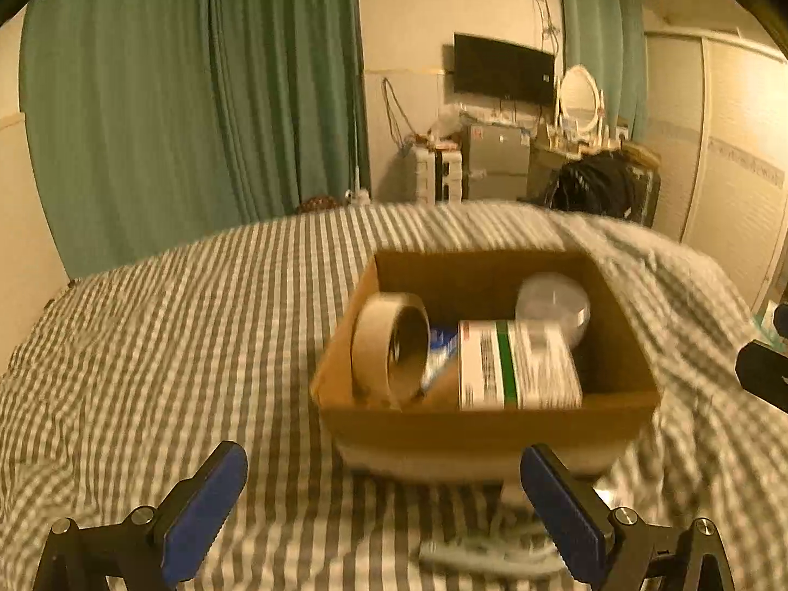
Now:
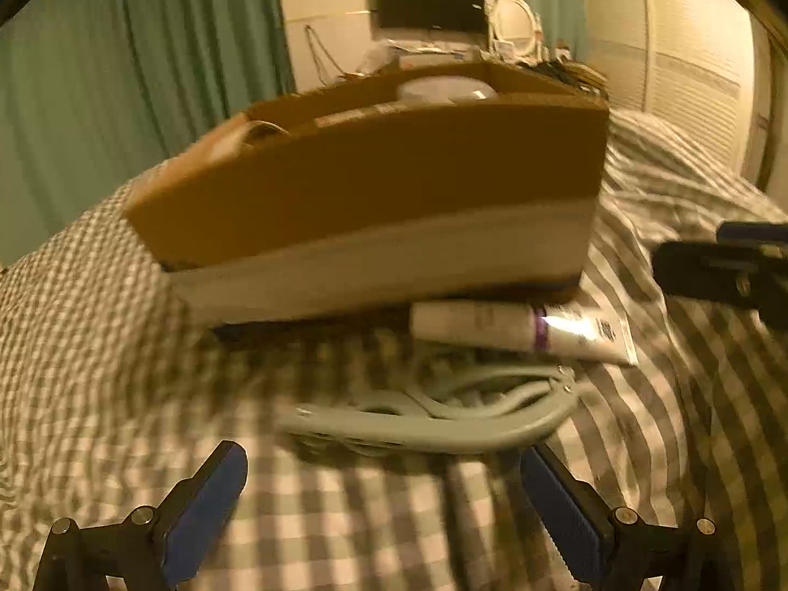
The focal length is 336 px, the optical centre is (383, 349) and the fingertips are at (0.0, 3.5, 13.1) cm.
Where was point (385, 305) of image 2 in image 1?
[486, 483]
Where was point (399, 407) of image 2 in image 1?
[486, 546]
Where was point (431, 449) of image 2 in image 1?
[503, 574]
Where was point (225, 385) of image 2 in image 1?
[363, 513]
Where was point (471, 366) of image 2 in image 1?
[529, 521]
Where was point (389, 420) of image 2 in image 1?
[486, 560]
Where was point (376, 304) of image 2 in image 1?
[480, 482]
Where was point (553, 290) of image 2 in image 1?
[593, 477]
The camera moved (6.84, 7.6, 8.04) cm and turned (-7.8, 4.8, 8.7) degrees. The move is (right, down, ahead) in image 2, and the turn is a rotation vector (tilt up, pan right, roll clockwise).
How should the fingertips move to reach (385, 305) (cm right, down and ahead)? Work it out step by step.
Match in image 1: (486, 483)
Lens distortion: too large to triangulate
Estimated depth: about 13.8 cm
Right of the camera = (x - centre x) * depth / focal length = (385 - 383) * 13.8 / 336 = 0.1 cm
Down from the camera = (y - centre y) * depth / focal length = (305 - 349) * 13.8 / 336 = -1.8 cm
From the fingertips = (right, down, depth) - fingertips = (0.1, -1.8, 13.8) - (0.0, 3.5, 13.1) = (0.1, -5.3, 0.7) cm
Between the fingers? no
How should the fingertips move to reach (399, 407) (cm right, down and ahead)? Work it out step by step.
Match in image 1: (486, 546)
Lens distortion: too large to triangulate
Estimated depth: about 13.2 cm
Right of the camera = (x - centre x) * depth / focal length = (399 - 383) * 13.2 / 336 = 0.6 cm
Down from the camera = (y - centre y) * depth / focal length = (407 - 349) * 13.2 / 336 = 2.3 cm
From the fingertips = (right, down, depth) - fingertips = (0.6, 2.3, 13.2) - (0.0, 3.5, 13.1) = (0.6, -1.2, 0.1) cm
Between the fingers? maybe
